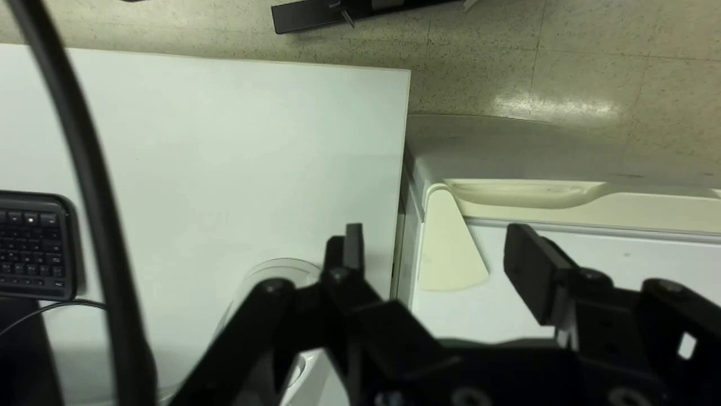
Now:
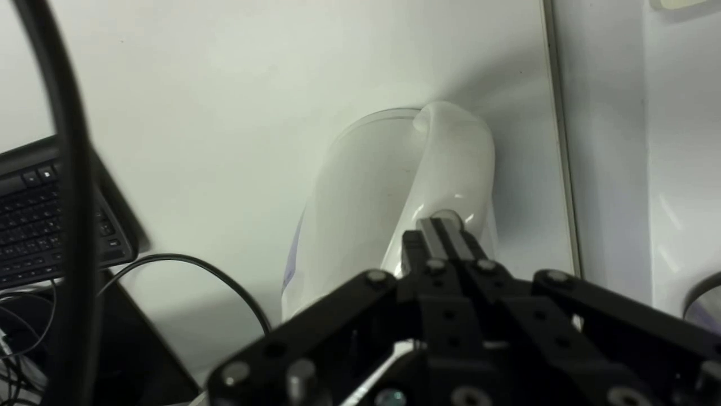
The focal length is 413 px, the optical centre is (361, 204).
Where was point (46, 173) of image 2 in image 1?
[30, 219]
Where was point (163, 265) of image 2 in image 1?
[89, 309]
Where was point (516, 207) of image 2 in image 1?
hidden
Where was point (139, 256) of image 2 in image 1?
[75, 298]
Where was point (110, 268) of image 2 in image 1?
[40, 301]
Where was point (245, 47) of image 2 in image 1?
[223, 194]
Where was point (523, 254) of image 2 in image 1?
hidden
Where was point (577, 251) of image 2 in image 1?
hidden
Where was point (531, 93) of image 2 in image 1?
[384, 278]
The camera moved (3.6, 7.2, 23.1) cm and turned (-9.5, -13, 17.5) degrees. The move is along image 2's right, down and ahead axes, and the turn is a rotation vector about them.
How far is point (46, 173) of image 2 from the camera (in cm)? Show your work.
Match in image 1: (30, 219)
Lens distortion: small
Corrected for the turn = (30, 219) rotated by (9.5, 13, -17.5) degrees = (170, 226)
Parallax in x = 170 - 46 = 124 px
Pixels from centre = 170 - 361 = -191 px
Depth = (focal length * move right - pixels from centre * move ahead) / parallax = (413 * 3.6 - (-191) * 23.1) / 124 = (1486.8 - (-4412.1)) / 124 = 5898.9 / 124 = 47.6 cm
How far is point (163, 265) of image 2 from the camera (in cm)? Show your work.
Match in image 1: (89, 309)
Lens distortion: small
Corrected for the turn = (89, 309) rotated by (9.5, 13, -17.5) degrees = (241, 285)
Parallax in x = 241 - 163 = 78 px
Pixels from centre = 241 - 361 = -120 px
Depth = (focal length * move right - pixels from centre * move ahead) / parallax = (413 * 3.6 - (-120) * 23.1) / 78 = (1486.8 - (-2772)) / 78 = 4258.8 / 78 = 54.6 cm
